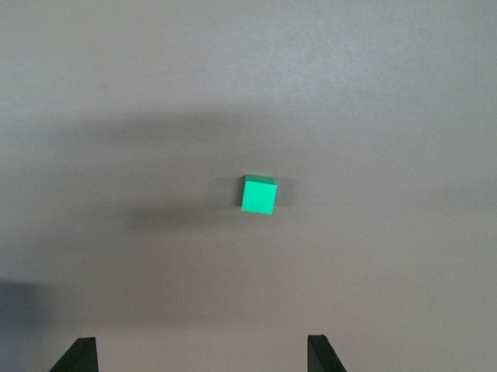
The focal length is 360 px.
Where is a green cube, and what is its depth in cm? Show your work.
Position in the image: (259, 188)
Opposite edges: (256, 212), (262, 176)
Size in pixels = √((262 - 256)² + (212 - 176)²) = 36 px
True size ≈ 4.2 cm
Depth = focal length × true size / size in pixels = 360 × 4.2 / 36 = 42.0 cm
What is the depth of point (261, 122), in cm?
40.7
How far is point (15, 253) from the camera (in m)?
0.48
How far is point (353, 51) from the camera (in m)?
0.38
